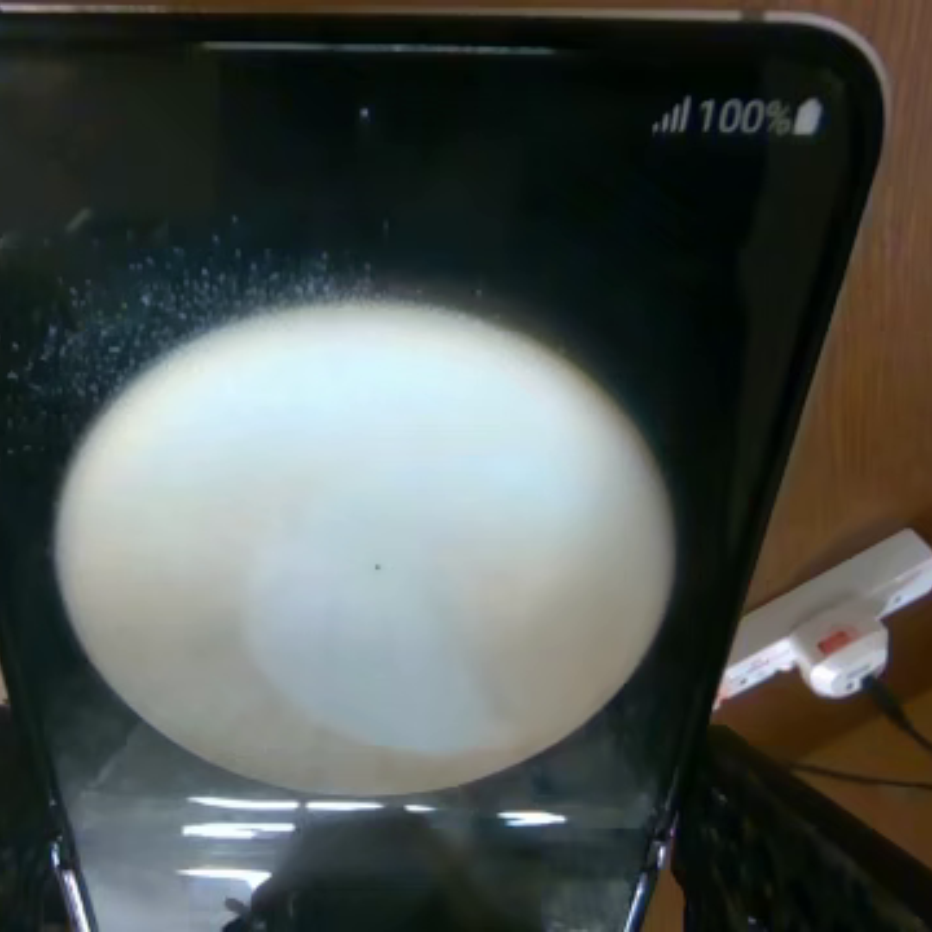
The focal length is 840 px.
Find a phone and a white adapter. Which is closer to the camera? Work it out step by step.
Phone: at (578, 177), depth ≈ 6.1 cm
White adapter: at (816, 632), depth ≈ 49.8 cm
Depths: 6.1 < 49.8
Closer to the camera: phone
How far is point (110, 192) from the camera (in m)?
0.061
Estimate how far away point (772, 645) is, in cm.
51.5
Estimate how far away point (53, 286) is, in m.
0.064
